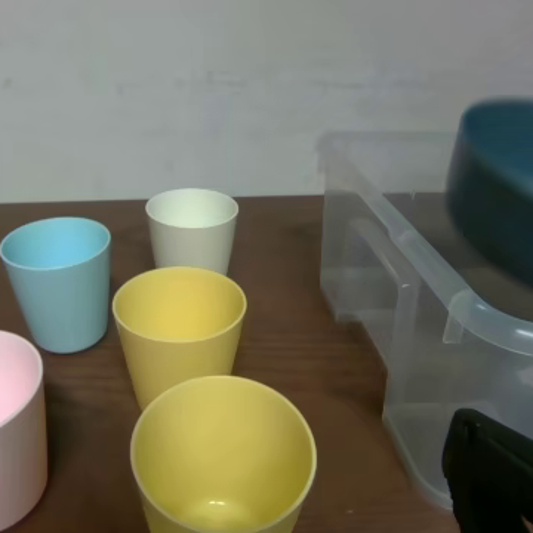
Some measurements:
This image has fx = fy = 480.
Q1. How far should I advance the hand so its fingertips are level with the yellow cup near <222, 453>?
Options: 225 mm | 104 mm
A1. 104 mm

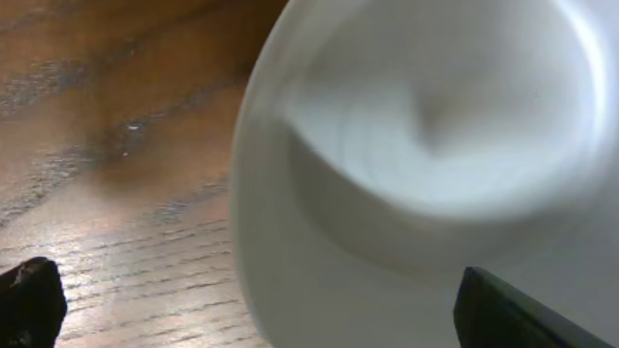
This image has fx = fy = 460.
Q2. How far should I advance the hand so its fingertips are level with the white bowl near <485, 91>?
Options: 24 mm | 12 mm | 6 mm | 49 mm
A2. 49 mm

